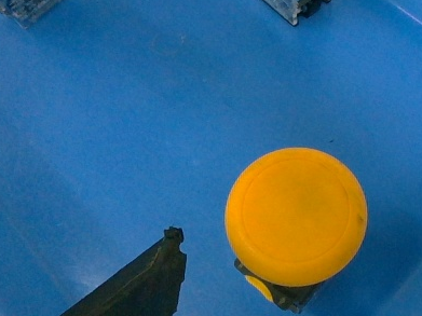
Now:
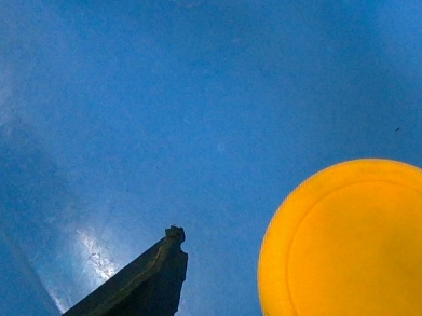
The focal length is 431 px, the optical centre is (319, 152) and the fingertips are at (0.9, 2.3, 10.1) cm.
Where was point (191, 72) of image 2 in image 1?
[170, 106]
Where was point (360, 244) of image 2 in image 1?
[285, 195]
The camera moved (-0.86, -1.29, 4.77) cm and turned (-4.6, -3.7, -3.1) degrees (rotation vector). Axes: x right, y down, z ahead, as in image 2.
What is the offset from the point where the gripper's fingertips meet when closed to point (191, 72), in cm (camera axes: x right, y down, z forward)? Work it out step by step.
In image 1: (170, 106)
Lens distortion: small
Without the rotation = (170, 106) rotated by (4.6, 3.7, 3.1) degrees = (202, 65)
Shift in x = 202 - 191 = 11 px
Pixels from centre = 202 - 319 = -117 px
Depth = (focal length * move right - pixels from centre * move ahead) / shift = (431 * (-0.86) - (-117) * 4.77) / 11 = (-370.66 - (-558.09)) / 11 = 187.43 / 11 = 17.0 cm
Right of the camera = (x - centre x) * depth / focal length = (191 - 319) * 17.0 / 431 = -5.0 cm
Down from the camera = (y - centre y) * depth / focal length = (72 - 152) * 17.0 / 431 = -3.2 cm
From the fingertips = (right, down, depth) - fingertips = (-5.0, -3.2, 17.0) - (0.9, 2.3, 10.1) = (-5.9, -5.5, 6.9) cm
Between the fingers? no
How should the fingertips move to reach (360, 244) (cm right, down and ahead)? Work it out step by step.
In image 1: (285, 195)
Lens distortion: small
Without the rotation = (285, 195) rotated by (4.6, 3.7, 3.1) degrees = (312, 159)
Shift in y = 159 - 244 = -85 px
Pixels from centre = 159 - 152 = 7 px
Depth = (focal length * move down - pixels from centre * move ahead) / shift = (431 * (-1.29) - 7 * 4.77) / (-85) = (-555.99 - 33.39) / (-85) = -589.38 / (-85) = 6.9 cm
Right of the camera = (x - centre x) * depth / focal length = (360 - 319) * 6.9 / 431 = 0.7 cm
Down from the camera = (y - centre y) * depth / focal length = (244 - 152) * 6.9 / 431 = 1.5 cm
From the fingertips = (right, down, depth) - fingertips = (0.7, 1.5, 6.9) - (0.9, 2.3, 10.1) = (-0.2, -0.8, -3.2) cm
Between the fingers? no
